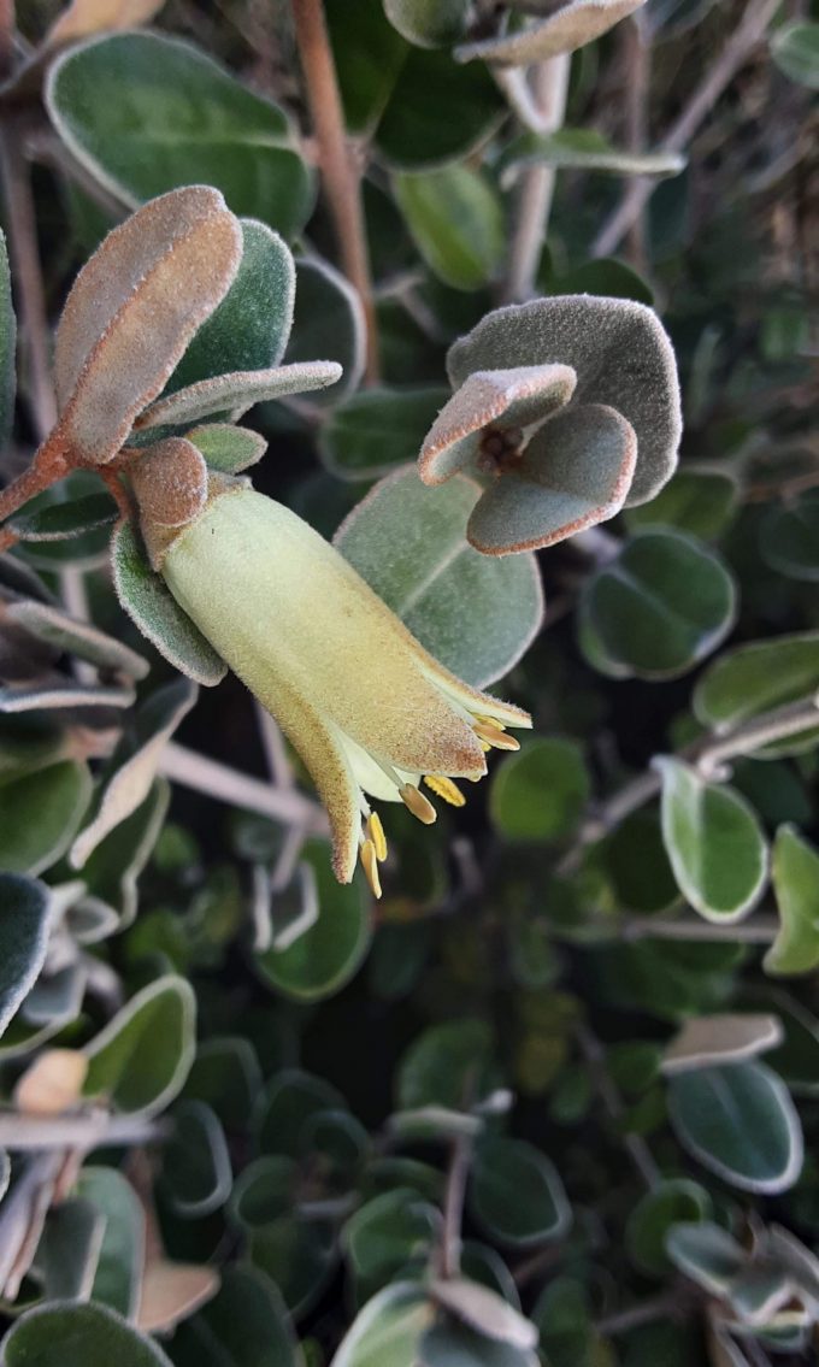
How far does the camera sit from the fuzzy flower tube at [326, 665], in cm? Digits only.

9.1

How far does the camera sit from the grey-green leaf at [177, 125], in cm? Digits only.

11.9

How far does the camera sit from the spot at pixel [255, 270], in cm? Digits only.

9.4

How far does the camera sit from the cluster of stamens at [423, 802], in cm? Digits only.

9.8

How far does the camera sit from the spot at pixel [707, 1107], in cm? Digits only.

15.4

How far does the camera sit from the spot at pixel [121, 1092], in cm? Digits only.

14.0

